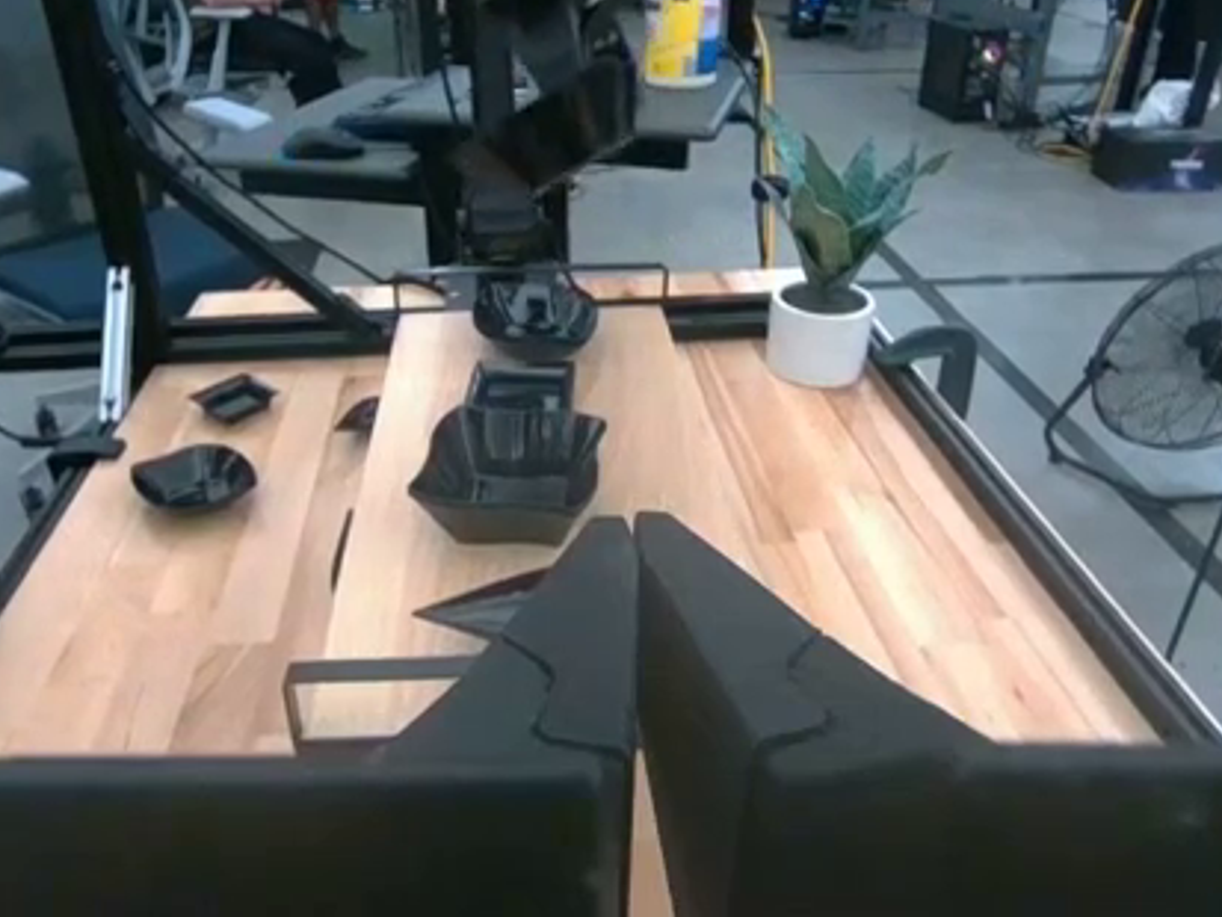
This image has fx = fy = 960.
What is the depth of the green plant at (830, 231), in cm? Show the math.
True size ≈ 14.5 cm
Endpoints: (811, 311), (849, 159)
Apparent size = √((849 - 811)² + (311 - 159)²) = 157 px
Distance from the camera = focal length · true size / apparent size = 960 · 14.5 / 157 = 88.7 cm
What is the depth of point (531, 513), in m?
0.452
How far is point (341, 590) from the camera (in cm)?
45.0
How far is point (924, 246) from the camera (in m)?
3.484
